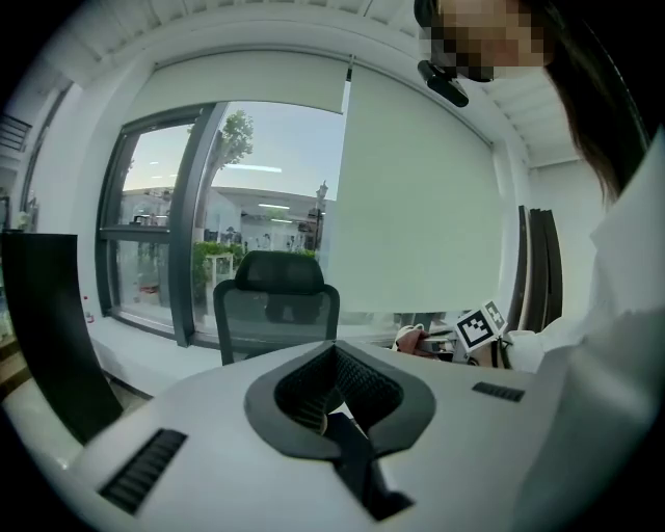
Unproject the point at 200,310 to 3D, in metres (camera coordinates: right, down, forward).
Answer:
(-0.831, 0.288, 0.797)

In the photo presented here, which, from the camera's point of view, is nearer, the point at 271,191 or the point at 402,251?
the point at 271,191

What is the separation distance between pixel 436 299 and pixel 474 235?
0.658 meters

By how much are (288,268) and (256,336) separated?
0.982 ft

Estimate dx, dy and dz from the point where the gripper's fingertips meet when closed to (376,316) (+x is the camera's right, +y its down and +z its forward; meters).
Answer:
(0.351, 0.365, 1.091)

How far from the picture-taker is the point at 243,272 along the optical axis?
1.869 feet

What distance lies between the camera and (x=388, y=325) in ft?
4.023

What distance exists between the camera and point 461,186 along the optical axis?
37.75 inches

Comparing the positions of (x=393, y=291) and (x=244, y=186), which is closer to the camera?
(x=244, y=186)

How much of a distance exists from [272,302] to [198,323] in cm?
69.2

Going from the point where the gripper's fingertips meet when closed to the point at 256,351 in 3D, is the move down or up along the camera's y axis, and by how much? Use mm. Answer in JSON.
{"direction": "down", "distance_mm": 276}

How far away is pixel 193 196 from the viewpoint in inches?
26.92

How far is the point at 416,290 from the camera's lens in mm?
932

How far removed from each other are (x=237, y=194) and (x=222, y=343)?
0.729m

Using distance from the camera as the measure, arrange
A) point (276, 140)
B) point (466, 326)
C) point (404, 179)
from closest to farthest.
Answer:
point (466, 326), point (276, 140), point (404, 179)

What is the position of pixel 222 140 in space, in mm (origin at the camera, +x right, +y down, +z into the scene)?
(-634, -721, 659)

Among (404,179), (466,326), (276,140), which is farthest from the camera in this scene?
(404,179)

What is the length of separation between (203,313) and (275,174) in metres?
0.948

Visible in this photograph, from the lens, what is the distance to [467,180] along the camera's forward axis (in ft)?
3.184

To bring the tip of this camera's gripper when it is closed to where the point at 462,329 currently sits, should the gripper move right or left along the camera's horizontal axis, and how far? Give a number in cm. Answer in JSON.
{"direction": "right", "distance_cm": 23.3}

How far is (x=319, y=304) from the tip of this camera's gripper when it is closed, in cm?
58.8

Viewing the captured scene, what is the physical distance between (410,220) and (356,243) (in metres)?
0.384

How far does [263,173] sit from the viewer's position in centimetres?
73.7

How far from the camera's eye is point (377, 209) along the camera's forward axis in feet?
2.712

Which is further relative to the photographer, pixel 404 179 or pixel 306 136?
pixel 404 179

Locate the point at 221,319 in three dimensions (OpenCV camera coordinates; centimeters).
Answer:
(-41.8, 21.0, 50.7)

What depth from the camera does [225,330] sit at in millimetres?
499
